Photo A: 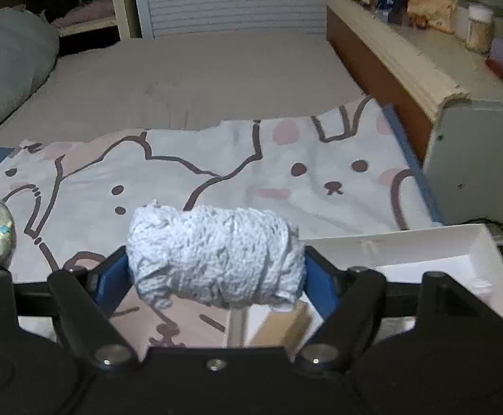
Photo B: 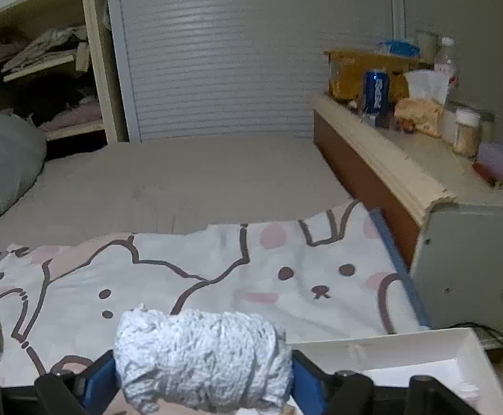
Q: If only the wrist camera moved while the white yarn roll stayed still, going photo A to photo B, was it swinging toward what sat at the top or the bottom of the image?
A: the top
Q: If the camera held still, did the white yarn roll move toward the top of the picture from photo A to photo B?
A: no
